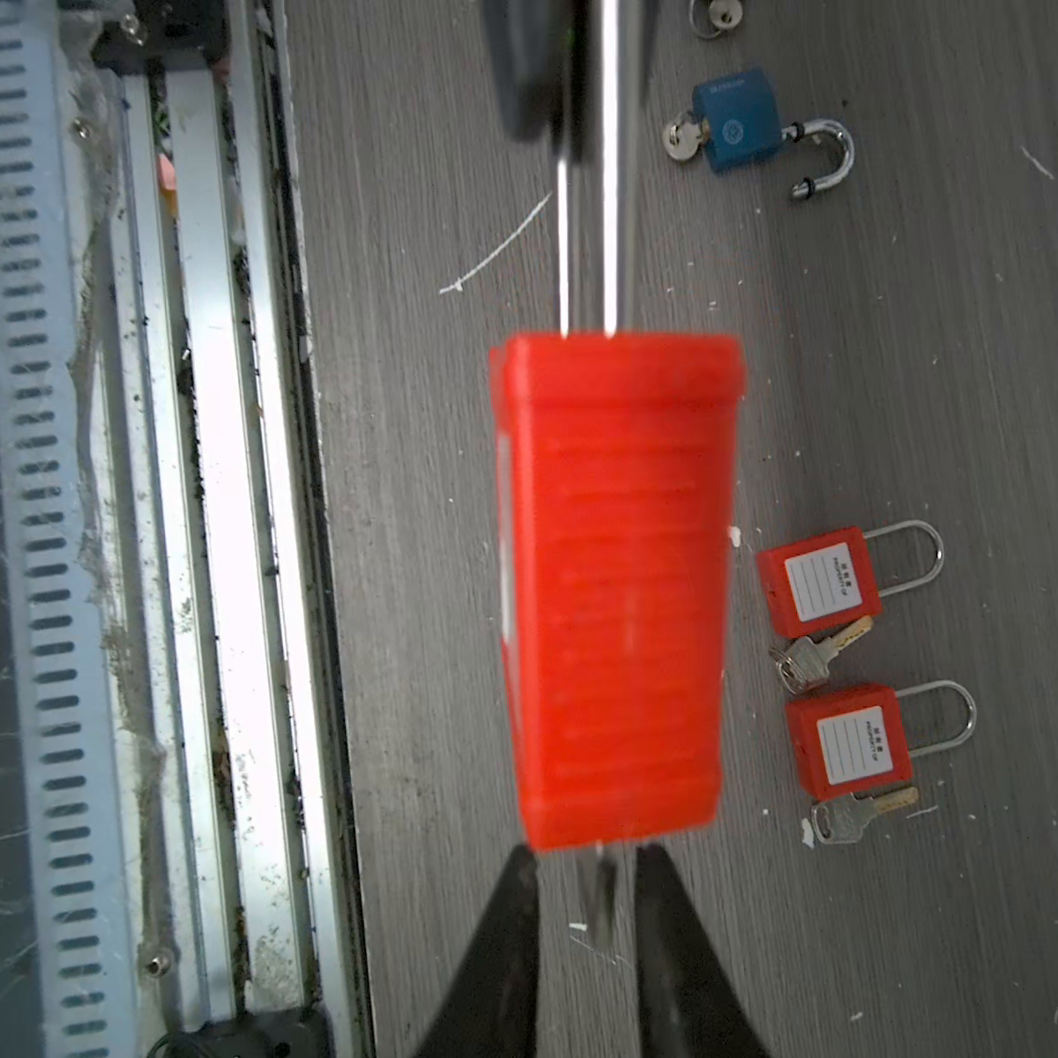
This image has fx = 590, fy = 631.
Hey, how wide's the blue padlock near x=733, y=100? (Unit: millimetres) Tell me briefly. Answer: It's about 35 mm across.
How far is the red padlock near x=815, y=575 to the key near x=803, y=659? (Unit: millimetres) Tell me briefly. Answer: I get 42 mm.
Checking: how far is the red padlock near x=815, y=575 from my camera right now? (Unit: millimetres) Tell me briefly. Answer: Roughly 269 mm from the viewpoint.
